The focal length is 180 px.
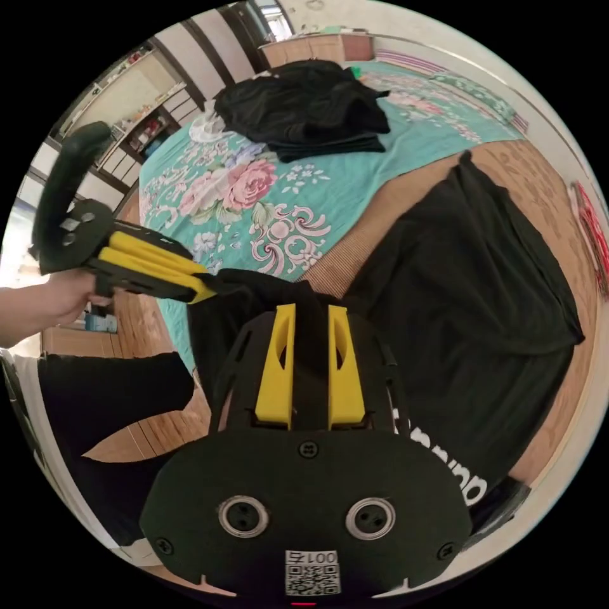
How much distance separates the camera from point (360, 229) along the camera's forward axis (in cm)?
24.5

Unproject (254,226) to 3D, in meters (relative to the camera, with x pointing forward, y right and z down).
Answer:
(0.278, -0.088, -0.145)

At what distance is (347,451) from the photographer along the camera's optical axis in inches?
1.70

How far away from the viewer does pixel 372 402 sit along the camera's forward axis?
0.207 feet

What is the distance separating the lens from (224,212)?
29.9cm

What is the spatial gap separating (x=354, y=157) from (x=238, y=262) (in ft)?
1.009

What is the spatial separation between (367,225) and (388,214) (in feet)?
0.137

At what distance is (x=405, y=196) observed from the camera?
0.238 meters

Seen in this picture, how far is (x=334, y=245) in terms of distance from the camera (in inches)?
9.80

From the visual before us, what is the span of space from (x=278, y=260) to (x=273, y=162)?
0.810 ft

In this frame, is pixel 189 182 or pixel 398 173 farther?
pixel 189 182

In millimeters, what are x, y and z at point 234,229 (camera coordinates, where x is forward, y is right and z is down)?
(285, -129, -145)

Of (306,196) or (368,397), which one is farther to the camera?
(306,196)

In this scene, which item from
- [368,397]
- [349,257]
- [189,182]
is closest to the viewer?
[368,397]

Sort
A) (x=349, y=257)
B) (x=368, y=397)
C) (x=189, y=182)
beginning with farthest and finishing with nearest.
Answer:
(x=189, y=182), (x=349, y=257), (x=368, y=397)

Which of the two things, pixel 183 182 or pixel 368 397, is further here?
pixel 183 182

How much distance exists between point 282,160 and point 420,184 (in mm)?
277

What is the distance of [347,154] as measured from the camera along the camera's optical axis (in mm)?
272

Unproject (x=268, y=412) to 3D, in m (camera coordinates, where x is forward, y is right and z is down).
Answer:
(0.060, -0.014, 0.039)

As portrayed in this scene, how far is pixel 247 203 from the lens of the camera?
29.1 cm

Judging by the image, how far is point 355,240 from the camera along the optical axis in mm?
243

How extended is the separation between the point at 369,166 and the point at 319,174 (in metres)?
0.099

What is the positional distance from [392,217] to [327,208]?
10.4 centimetres
